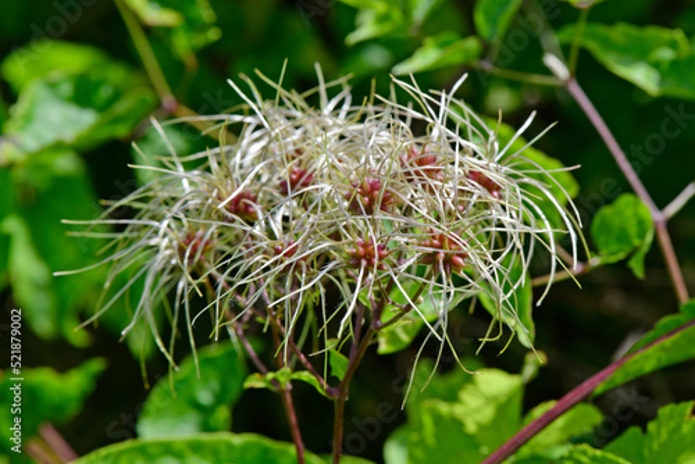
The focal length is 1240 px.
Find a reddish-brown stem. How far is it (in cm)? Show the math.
Location: (635, 188)
Endpoints: (571, 77), (688, 296)
Size in pixels = sqrt((688 - 571)**2 + (296 - 77)**2) = 248 px
Physical size ~ 5.0 cm
Distance from the camera = focal length * physical size / size in pixels = 1240 * 5.0 / 248 = 25.0 cm
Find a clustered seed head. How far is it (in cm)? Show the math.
Location: (341, 211)
Endpoints: (107, 224), (566, 199)
Size in pixels = sqrt((566 - 107)**2 + (224 - 199)**2) = 460 px
Physical size ~ 7.6 cm
Distance from the camera = focal length * physical size / size in pixels = 1240 * 7.6 / 460 = 20.5 cm
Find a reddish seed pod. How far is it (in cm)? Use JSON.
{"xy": [444, 253], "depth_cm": 19.4}
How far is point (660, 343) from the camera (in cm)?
21.5
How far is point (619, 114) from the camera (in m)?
0.329
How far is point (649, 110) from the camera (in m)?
0.325
